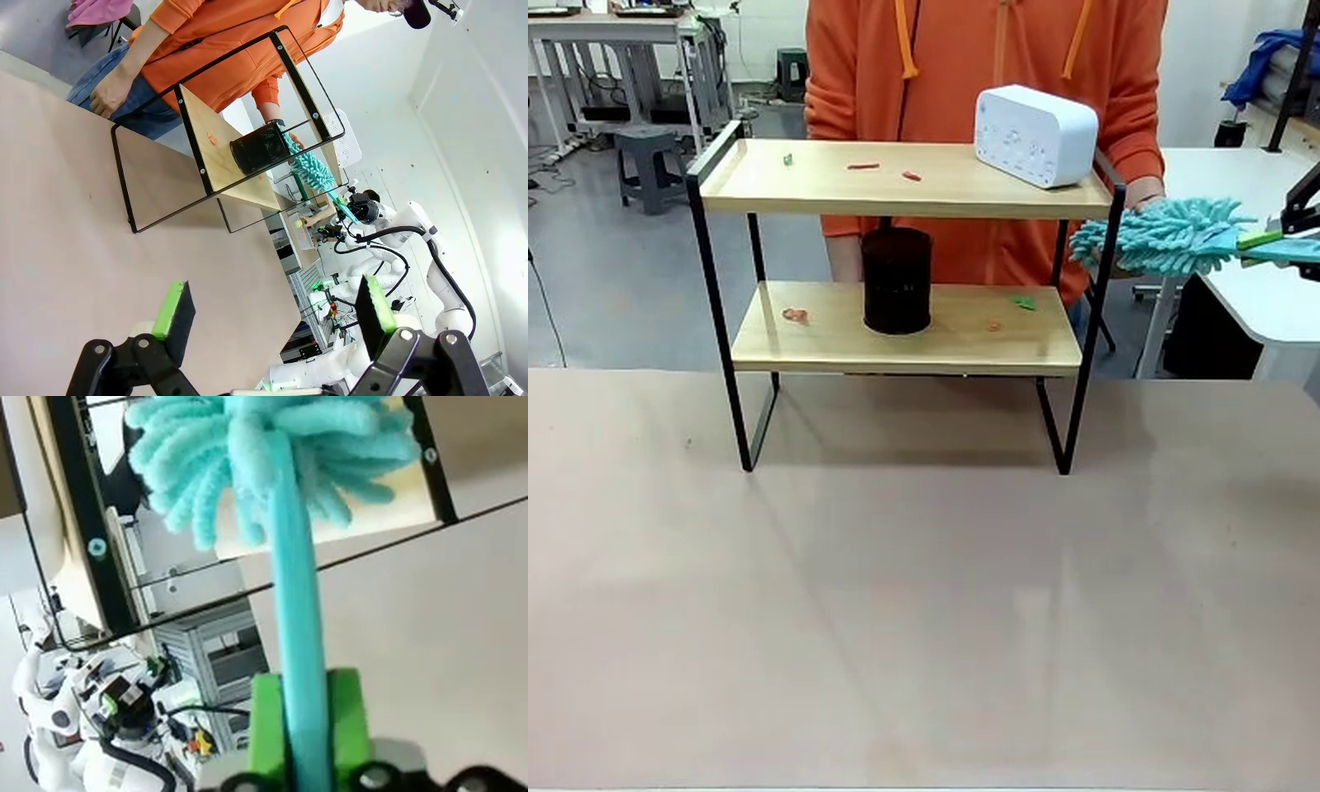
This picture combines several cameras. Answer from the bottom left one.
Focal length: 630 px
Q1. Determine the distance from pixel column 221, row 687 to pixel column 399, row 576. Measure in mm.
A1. 1865

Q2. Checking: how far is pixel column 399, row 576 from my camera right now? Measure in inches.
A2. 26.3

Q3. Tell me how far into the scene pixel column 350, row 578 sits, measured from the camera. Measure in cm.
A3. 76.8

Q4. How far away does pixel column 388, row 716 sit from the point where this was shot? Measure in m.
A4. 0.787

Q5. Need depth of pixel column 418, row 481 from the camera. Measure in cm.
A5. 32.6

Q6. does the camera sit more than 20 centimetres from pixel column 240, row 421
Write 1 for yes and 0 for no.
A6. 0

